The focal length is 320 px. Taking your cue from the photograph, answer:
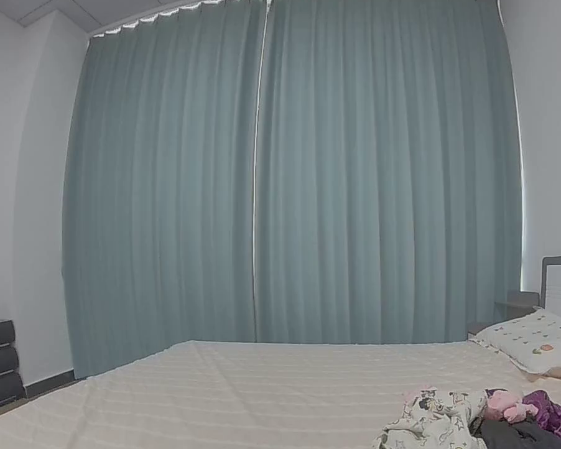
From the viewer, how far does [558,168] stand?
1306mm

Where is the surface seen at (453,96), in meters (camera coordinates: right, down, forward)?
(1.062, -0.893, 1.915)

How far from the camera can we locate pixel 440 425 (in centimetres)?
45.4

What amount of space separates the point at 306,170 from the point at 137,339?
5.453 ft

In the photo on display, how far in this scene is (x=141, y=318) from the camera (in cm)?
223.2

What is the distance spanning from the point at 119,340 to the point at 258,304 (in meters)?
1.162

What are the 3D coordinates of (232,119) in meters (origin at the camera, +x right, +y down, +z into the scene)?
(-0.332, -0.707, 2.232)

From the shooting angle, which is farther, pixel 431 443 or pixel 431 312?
pixel 431 312

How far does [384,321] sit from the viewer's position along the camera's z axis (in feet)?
5.956

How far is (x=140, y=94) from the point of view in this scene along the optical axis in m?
2.465

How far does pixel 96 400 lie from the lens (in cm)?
84.5

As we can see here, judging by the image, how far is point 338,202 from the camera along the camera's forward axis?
1.984 meters

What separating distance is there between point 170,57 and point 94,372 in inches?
96.67

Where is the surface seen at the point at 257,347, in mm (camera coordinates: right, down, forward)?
(-132, 602, 1555)

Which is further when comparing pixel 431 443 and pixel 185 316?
pixel 185 316

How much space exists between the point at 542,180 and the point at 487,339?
0.985m

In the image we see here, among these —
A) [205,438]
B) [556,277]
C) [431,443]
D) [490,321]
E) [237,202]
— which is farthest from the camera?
[237,202]

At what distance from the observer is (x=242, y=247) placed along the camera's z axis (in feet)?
6.843

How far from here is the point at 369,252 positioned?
6.229 feet

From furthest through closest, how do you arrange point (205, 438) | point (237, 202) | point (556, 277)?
point (237, 202) > point (556, 277) > point (205, 438)

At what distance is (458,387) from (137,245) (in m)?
2.198

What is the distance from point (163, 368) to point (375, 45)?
2.267 meters

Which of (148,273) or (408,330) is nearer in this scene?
(408,330)
